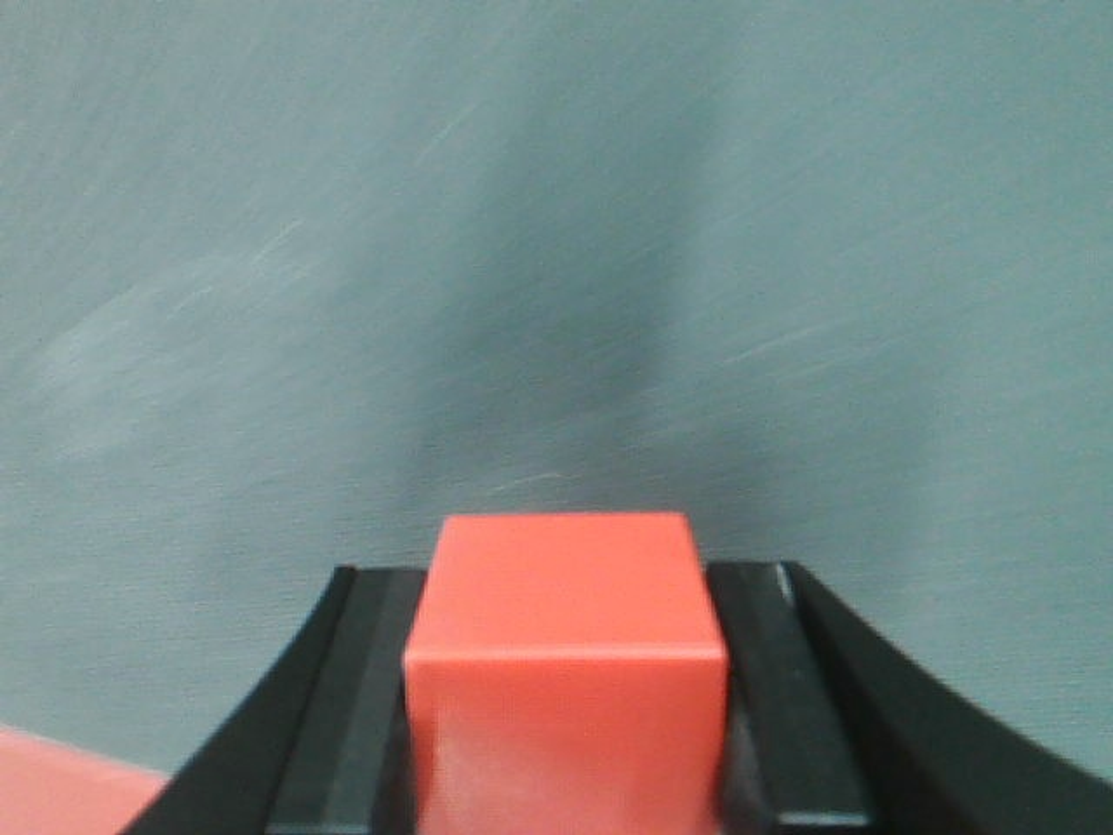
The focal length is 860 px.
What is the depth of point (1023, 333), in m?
0.191
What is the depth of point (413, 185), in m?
0.204
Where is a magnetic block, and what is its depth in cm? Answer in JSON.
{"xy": [566, 651], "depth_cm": 8.5}
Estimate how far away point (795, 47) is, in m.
0.200
